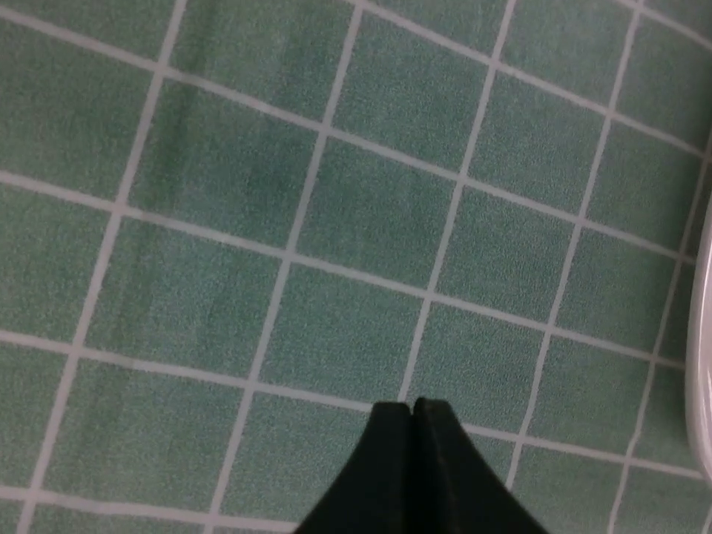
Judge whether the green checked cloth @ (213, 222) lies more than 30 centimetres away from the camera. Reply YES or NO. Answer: NO.
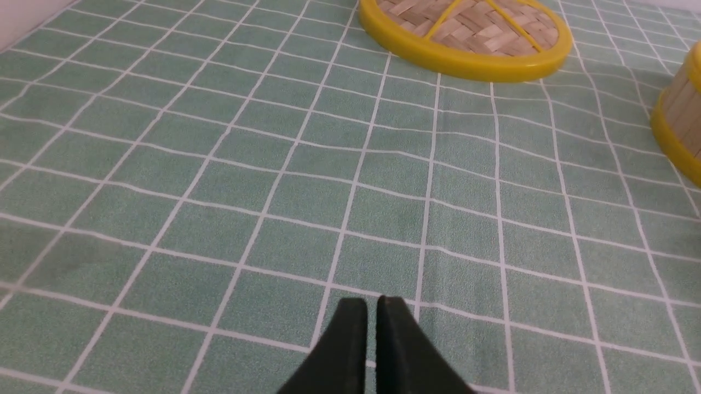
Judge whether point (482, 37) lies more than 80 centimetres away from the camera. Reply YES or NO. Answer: NO.
